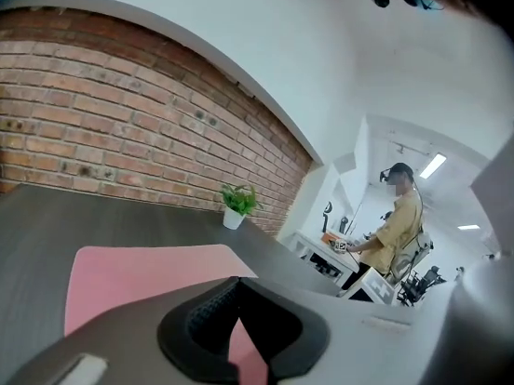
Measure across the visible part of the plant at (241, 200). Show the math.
Real size ~ 14.0 cm
Edge pixels: (236, 187), (247, 214)
Size in the image = sqrt((247 - 236)**2 + (214 - 187)**2) = 29 px
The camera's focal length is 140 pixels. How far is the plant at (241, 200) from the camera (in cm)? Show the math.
Depth = focal length * real size / size in the image = 140 * 14.0 / 29 = 67.6 cm
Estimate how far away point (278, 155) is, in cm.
95.3
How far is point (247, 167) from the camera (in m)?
0.832
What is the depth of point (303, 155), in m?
1.131
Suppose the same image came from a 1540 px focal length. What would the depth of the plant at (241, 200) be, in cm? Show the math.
Depth = focal length * real size / size in the image = 1540 * 14.0 / 29 = 743.4 cm
